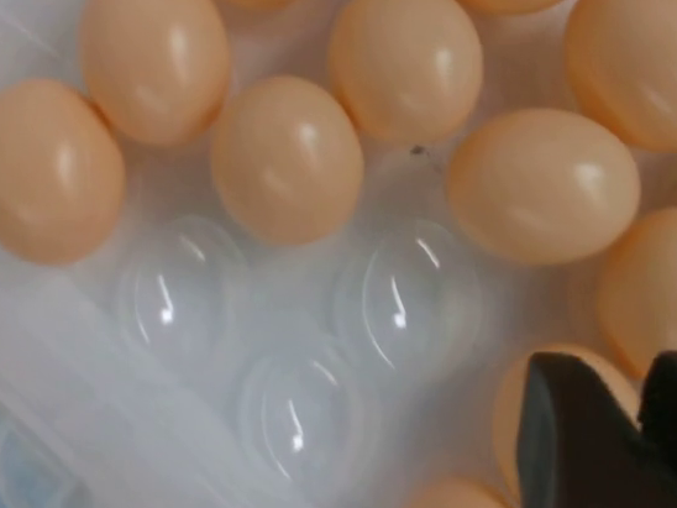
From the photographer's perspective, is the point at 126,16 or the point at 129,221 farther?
the point at 129,221

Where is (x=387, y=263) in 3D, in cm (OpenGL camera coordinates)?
(1.6, -0.3, -24.5)

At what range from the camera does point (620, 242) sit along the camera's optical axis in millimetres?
214

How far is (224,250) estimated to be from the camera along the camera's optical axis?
0.245 meters

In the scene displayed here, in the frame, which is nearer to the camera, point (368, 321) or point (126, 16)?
point (126, 16)

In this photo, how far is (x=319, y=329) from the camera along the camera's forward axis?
24.5 centimetres

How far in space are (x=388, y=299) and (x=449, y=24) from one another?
88 millimetres

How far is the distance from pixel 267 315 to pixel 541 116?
10.5cm

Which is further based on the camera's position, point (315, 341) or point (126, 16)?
point (315, 341)

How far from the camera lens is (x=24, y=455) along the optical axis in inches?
9.95

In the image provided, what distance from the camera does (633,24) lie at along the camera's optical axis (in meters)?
0.202

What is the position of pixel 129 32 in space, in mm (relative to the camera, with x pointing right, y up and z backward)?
(-54, 57, -195)

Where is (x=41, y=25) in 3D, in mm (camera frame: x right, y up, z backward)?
(-94, 72, -238)

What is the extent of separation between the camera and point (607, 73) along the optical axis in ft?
0.674

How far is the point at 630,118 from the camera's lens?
210 mm

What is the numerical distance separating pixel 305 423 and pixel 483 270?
7.6cm

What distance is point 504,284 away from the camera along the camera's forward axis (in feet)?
0.782

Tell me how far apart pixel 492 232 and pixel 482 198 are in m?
0.011

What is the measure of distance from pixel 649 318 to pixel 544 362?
0.352 feet

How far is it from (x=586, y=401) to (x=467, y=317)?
14.6 centimetres

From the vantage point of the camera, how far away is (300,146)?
196mm
